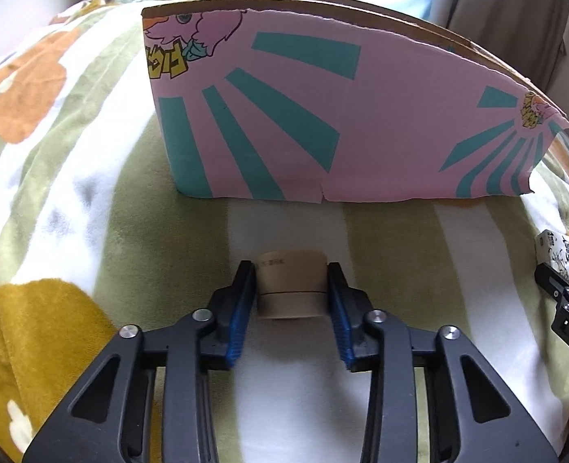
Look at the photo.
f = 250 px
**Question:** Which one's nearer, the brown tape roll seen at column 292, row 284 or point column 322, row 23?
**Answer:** point column 322, row 23

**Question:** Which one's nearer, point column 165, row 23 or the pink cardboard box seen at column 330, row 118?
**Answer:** point column 165, row 23

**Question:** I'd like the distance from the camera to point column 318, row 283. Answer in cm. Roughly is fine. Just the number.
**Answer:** 10

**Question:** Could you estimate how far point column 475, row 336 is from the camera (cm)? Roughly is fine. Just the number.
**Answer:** 11

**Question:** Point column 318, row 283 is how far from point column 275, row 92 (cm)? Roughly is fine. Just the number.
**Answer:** 8

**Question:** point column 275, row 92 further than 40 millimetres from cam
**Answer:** Yes

